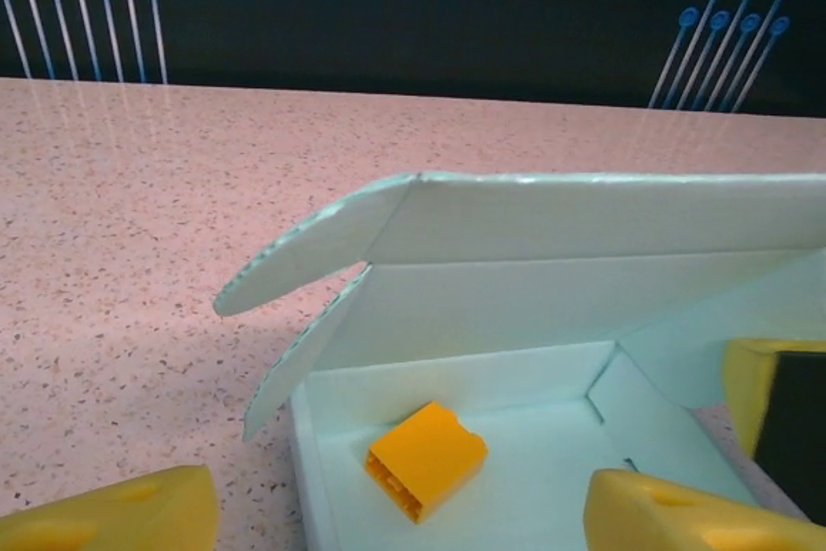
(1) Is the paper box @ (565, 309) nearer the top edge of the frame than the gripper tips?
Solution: yes
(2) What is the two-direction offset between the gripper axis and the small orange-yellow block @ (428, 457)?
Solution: 1.1 cm to the right / 8.4 cm down
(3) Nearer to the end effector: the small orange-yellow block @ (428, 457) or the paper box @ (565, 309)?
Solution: the paper box
